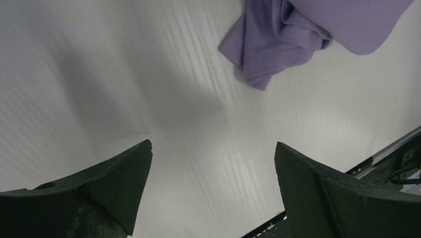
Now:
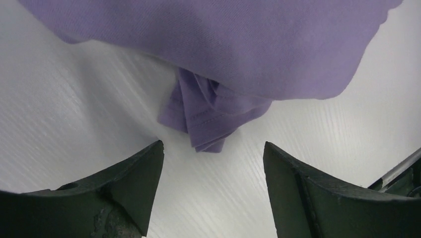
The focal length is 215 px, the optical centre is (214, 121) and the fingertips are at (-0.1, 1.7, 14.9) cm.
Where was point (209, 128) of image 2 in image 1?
[264, 62]
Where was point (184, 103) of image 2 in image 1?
[246, 36]
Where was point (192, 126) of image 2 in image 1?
[250, 58]
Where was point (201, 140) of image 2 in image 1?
[254, 73]
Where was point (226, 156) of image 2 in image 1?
[268, 96]
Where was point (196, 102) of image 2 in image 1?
[258, 35]
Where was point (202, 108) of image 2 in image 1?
[262, 42]
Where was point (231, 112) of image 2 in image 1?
[294, 43]
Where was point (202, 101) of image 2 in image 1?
[264, 34]
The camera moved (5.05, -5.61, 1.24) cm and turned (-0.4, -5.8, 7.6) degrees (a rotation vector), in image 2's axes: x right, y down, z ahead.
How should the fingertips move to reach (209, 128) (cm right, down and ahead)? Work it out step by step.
Match in image 1: (264, 62)
Lens distortion: small
With the camera's turn undone = (264, 62) rotated by (0.4, 5.8, -7.6) degrees = (279, 51)
Shift in y = 51 - 128 = -77 px
Pixels from centre = 51 - 121 = -70 px
Depth = (focal length × move down - pixels from centre × move ahead) / shift = (215 × (-5.61) - (-70) × 1.24) / (-77) = (-1206.15 - (-86.8)) / (-77) = -1119.35 / (-77) = 14.5 cm
Right of the camera = (x - centre x) × depth / focal length = (209 - 214) × 14.5 / 215 = -0.3 cm
Down from the camera = (y - centre y) × depth / focal length = (128 - 121) × 14.5 / 215 = 0.5 cm
Offset = (right, down, depth) - fingertips = (-0.3, 0.5, 14.5) - (-0.1, 1.7, 14.9) = (-0.2, -1.2, -0.4) cm
Between the fingers? maybe
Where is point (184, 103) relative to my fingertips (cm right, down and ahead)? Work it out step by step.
Match in image 1: (246, 36)
Lens distortion: small
With the camera's turn undone = (246, 36) rotated by (0.4, 5.8, -7.6) degrees = (257, 28)
Shift in y = 28 - 103 = -75 px
Pixels from centre = 28 - 121 = -93 px
Depth = (focal length × move down - pixels from centre × move ahead) / shift = (215 × (-5.61) - (-93) × 1.24) / (-75) = (-1206.15 - (-115.32)) / (-75) = -1090.83 / (-75) = 14.5 cm
Right of the camera = (x - centre x) × depth / focal length = (184 - 214) × 14.5 / 215 = -2.0 cm
Down from the camera = (y - centre y) × depth / focal length = (103 - 121) × 14.5 / 215 = -1.2 cm
Offset = (right, down, depth) - fingertips = (-2.0, -1.2, 14.5) - (-0.1, 1.7, 14.9) = (-1.9, -2.9, -0.4) cm
Between the fingers? no
